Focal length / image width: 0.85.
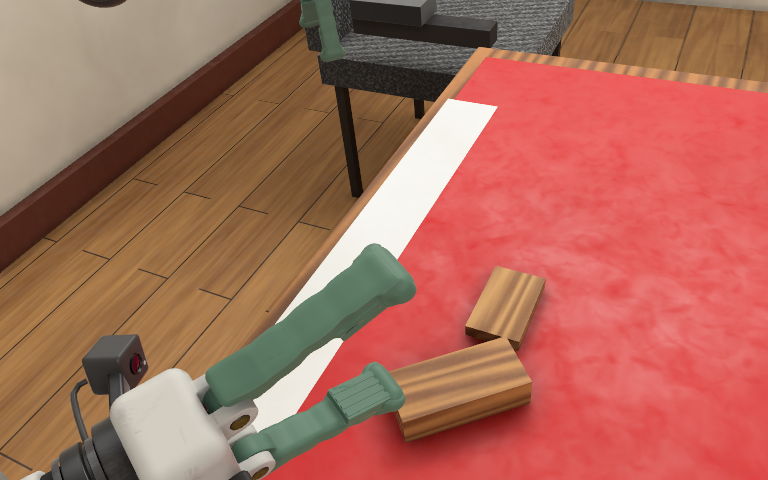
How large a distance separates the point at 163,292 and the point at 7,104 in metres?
0.771

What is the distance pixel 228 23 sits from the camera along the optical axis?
284.2 centimetres

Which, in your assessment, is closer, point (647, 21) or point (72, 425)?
point (72, 425)

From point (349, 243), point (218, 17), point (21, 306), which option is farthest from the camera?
point (218, 17)

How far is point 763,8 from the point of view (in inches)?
115.56

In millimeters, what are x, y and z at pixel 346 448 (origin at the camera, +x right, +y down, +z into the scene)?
(-36, 200, 629)

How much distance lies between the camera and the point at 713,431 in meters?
0.607

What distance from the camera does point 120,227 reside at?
2196 millimetres

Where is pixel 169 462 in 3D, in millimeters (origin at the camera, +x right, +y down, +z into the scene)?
(-82, 85, 250)

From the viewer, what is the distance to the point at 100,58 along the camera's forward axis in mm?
2289

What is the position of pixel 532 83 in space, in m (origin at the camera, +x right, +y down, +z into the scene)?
(0.252, -0.266, 1.113)

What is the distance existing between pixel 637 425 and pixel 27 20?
2114mm

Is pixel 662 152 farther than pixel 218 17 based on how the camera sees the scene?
No

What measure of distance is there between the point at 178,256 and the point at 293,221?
0.376 metres

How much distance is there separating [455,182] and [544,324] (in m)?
0.281

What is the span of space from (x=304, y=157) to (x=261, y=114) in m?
0.395

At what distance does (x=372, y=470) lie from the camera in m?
0.609

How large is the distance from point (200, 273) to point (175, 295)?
10.4cm

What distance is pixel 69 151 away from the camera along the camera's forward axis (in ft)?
7.424

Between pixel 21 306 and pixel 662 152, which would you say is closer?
pixel 662 152

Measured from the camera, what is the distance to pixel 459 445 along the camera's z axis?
620 millimetres

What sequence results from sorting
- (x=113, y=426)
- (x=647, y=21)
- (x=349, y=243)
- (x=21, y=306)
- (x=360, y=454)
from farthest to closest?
(x=647, y=21), (x=21, y=306), (x=349, y=243), (x=360, y=454), (x=113, y=426)

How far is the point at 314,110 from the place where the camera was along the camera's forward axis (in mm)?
2655
